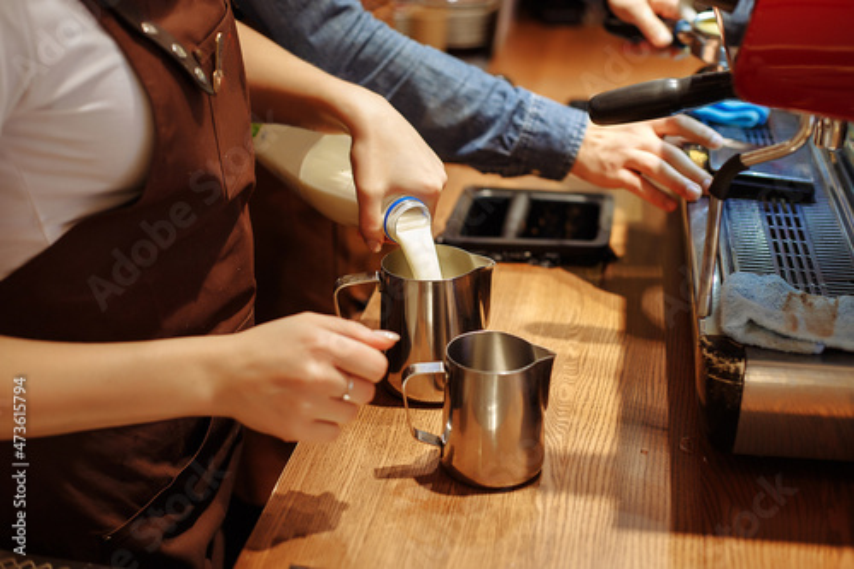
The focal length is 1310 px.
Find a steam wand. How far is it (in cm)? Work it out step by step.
Location: (723, 193)
Endpoints: (697, 315), (801, 115)
Size in pixels = √((801 − 697)² + (315 − 115)²) = 225 px
Actual size ≈ 19.2 cm
Depth = focal length × actual size / size in pixels = 1310 × 19.2 / 225 = 111.8 cm
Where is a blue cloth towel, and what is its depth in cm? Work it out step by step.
Location: (733, 113)
Endpoints: (689, 111), (767, 115)
Size in pixels = √((767 − 689)² + (115 − 111)²) = 78 px
Actual size ≈ 9.3 cm
Depth = focal length × actual size / size in pixels = 1310 × 9.3 / 78 = 156.2 cm
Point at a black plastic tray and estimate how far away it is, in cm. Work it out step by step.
Location: (532, 226)
Endpoints: (448, 221), (610, 229)
Size in pixels = √((610 − 448)² + (229 − 221)²) = 162 px
Actual size ≈ 19.8 cm
Depth = focal length × actual size / size in pixels = 1310 × 19.8 / 162 = 160.1 cm
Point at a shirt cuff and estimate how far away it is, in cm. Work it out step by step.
Location: (549, 139)
Endpoints: (537, 175), (561, 105)
Size in pixels = √((561 − 537)² + (175 − 105)²) = 74 px
Actual size ≈ 8.3 cm
Depth = focal length × actual size / size in pixels = 1310 × 8.3 / 74 = 146.9 cm
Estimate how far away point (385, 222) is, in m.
1.233
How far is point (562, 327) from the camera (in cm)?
133.7
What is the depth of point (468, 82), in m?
1.464
